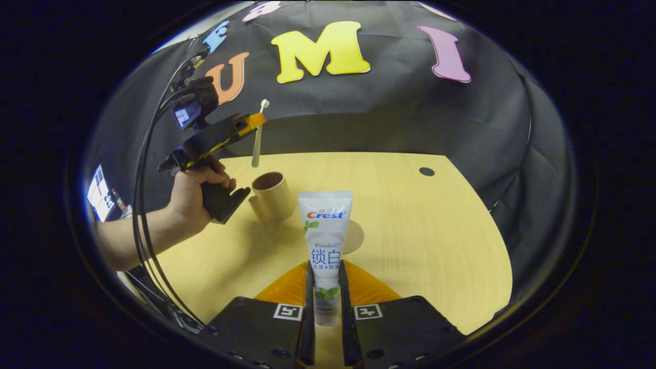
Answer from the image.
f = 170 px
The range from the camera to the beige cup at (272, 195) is 0.311 m.
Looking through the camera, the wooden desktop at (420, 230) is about 0.292 m away.
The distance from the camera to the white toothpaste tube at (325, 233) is 0.115 m.
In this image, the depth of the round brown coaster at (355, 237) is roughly 0.304 m.
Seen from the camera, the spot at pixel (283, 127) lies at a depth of 0.592 m.
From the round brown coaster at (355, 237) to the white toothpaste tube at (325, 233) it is 0.209 m.
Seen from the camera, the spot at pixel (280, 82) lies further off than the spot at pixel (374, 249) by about 0.221 m.
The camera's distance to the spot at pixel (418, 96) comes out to 0.407 m.
